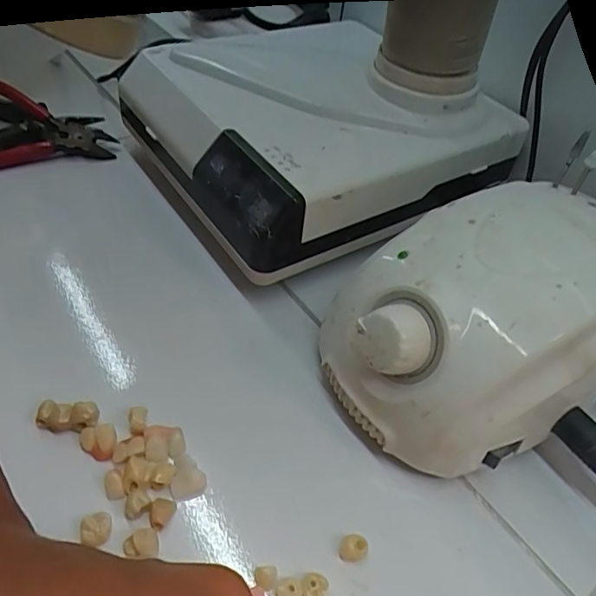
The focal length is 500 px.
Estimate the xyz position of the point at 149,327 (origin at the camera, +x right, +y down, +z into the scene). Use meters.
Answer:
(-0.170, 0.034, 0.568)

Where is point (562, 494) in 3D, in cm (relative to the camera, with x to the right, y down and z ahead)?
(11.9, 8.8, 22.3)

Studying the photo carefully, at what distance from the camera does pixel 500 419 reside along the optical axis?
196mm

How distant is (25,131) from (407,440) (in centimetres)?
31.3

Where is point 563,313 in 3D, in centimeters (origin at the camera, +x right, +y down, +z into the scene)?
(10.4, 0.6, 19.4)

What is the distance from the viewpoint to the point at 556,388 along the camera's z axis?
0.642 feet

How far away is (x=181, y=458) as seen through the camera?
213 mm

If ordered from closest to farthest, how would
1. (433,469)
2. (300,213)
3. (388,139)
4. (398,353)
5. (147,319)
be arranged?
(398,353) → (433,469) → (300,213) → (388,139) → (147,319)

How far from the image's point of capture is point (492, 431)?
7.80 inches

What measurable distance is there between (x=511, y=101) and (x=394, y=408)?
9.04 inches

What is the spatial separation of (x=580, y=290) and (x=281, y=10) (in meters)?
0.525

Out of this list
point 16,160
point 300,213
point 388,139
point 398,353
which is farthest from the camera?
point 16,160

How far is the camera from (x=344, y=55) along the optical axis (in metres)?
0.421

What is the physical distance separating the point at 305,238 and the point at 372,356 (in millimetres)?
87

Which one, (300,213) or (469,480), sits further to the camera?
(300,213)

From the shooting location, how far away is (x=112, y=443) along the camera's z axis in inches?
8.46

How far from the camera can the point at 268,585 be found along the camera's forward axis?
18.7cm

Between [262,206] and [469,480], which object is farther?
[262,206]

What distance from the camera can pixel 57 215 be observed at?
1.274 feet

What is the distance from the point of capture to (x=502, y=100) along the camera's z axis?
1.045ft

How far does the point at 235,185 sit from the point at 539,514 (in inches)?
8.33

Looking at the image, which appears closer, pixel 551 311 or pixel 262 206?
pixel 551 311

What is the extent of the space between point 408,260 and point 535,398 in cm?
7.5
